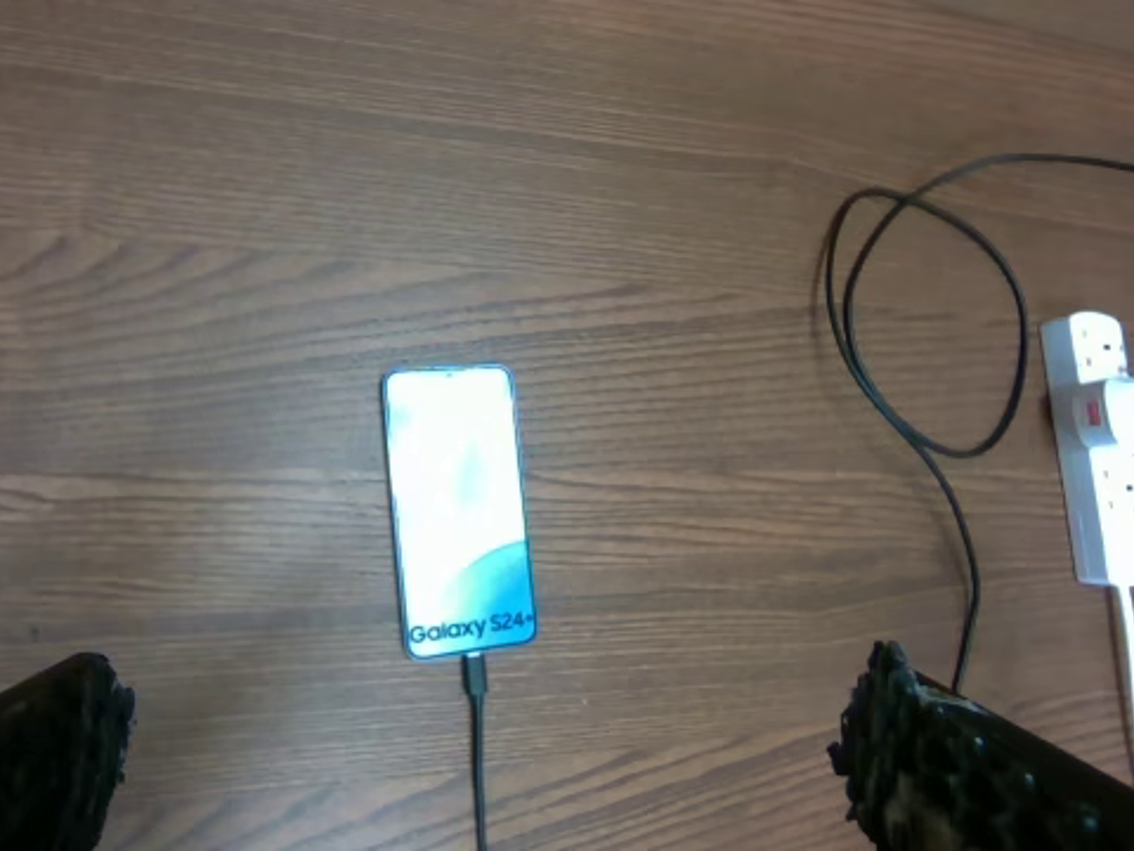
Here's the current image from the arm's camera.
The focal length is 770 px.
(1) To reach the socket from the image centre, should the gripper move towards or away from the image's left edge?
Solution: Away from.
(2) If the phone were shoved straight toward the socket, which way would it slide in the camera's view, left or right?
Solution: Right.
